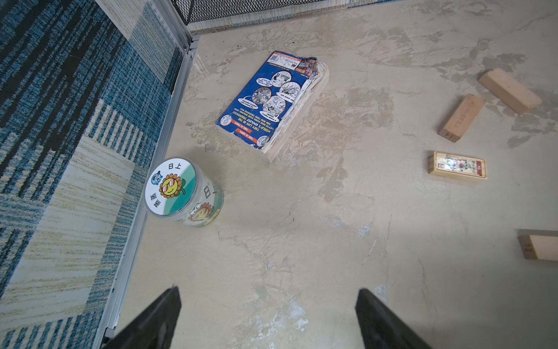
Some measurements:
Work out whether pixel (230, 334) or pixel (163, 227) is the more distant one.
pixel (163, 227)
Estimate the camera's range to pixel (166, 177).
about 10.6 inches
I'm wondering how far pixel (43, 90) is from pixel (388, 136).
about 20.3 inches
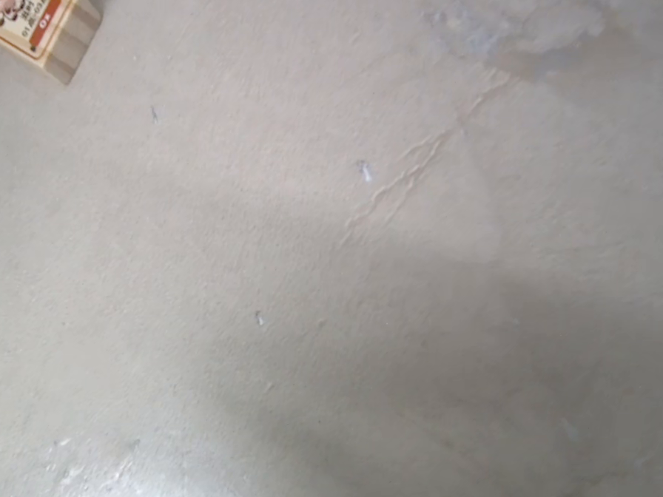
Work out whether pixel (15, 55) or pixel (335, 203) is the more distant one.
pixel (15, 55)
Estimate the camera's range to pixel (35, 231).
about 6.9 inches
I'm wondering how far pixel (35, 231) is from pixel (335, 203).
about 4.5 inches
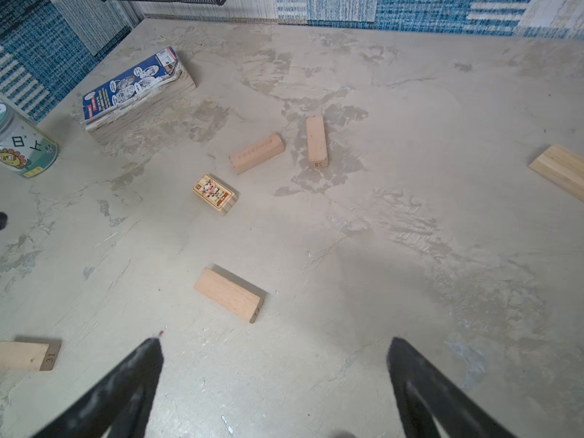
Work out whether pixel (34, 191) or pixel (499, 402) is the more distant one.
pixel (34, 191)
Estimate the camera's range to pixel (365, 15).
about 17.9 inches
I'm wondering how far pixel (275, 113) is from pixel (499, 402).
about 15.3 inches
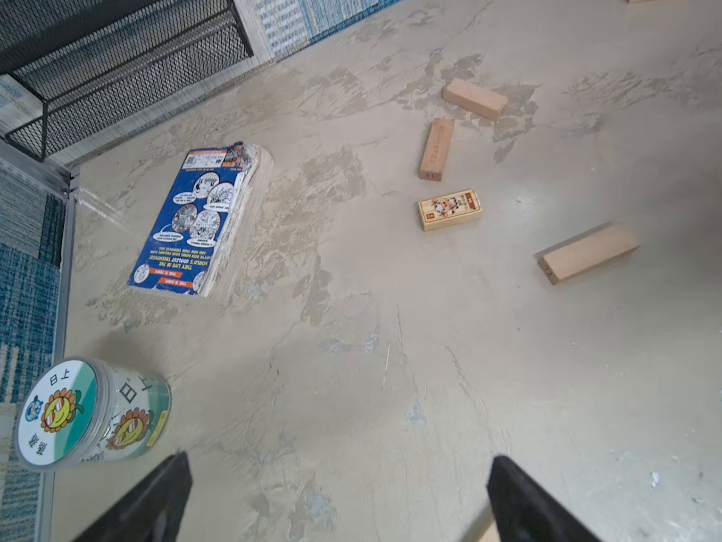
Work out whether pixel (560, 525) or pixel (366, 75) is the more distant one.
pixel (366, 75)
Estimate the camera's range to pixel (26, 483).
about 13.9 inches
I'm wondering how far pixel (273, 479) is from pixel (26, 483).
about 13.0 inches
